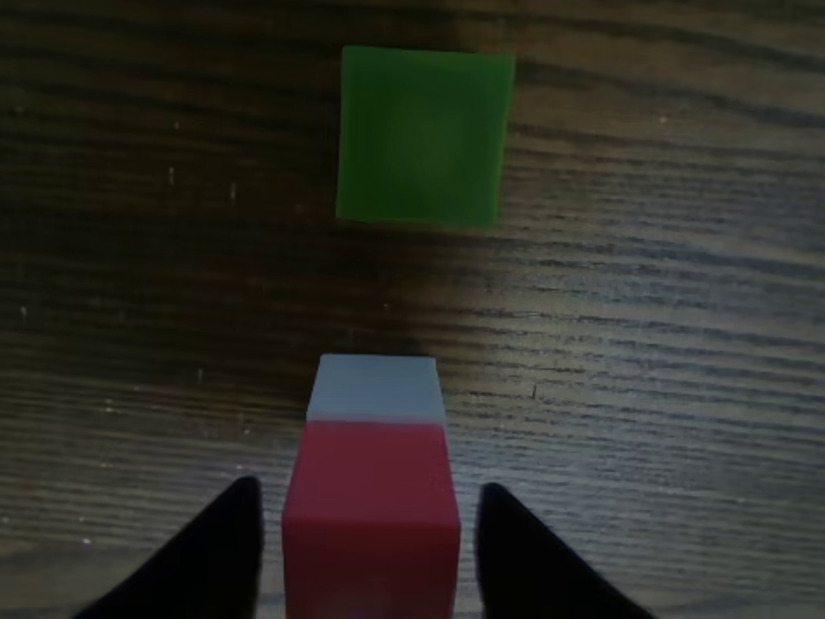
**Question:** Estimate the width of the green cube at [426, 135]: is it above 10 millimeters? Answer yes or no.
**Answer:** Yes.

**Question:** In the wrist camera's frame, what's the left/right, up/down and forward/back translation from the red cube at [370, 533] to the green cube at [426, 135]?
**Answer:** Right 9 millimeters; up 59 millimeters; forward 9 millimeters.

